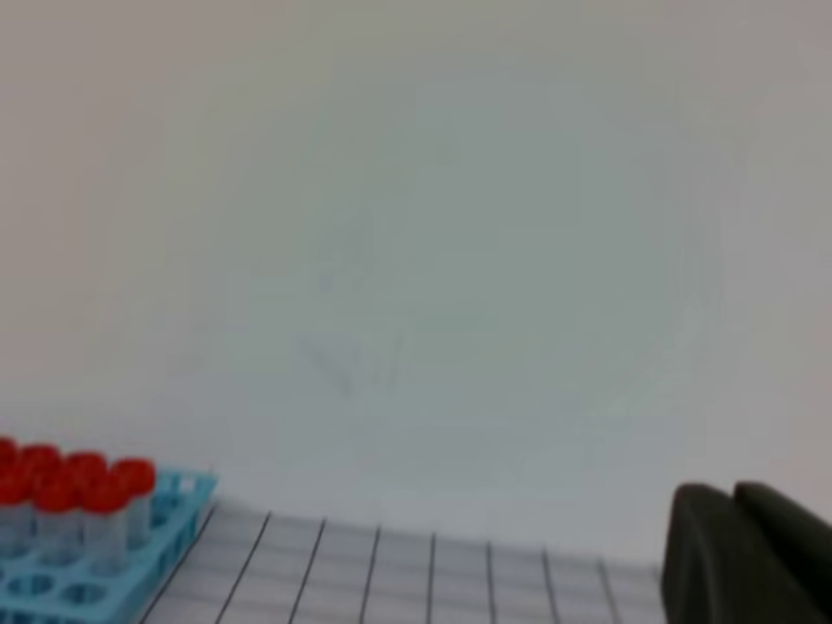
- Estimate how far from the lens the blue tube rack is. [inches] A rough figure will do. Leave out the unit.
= 19
